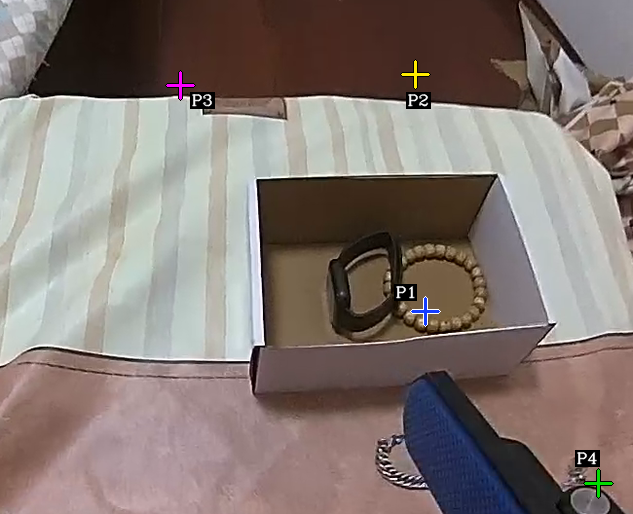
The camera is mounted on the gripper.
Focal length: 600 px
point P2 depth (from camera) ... 51.1in
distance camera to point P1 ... 16.3in
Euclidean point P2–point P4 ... 43.0in
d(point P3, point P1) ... 37.1in
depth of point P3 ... 46.9in
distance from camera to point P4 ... 14.0in
